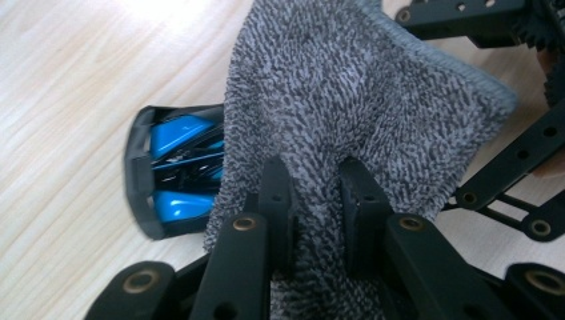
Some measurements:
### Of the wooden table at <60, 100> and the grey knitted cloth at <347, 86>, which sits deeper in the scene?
The wooden table

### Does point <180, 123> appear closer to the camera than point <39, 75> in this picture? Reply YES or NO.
YES

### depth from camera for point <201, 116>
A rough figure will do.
Approx. 149 millimeters

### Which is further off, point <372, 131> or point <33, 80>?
Point <33, 80>

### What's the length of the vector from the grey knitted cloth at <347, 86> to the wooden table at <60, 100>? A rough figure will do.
Approx. 195 millimeters

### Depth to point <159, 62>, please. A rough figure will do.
Approx. 191 millimeters

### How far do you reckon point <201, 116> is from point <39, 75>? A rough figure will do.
Approx. 139 millimeters

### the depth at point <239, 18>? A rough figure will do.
Approx. 194 millimeters

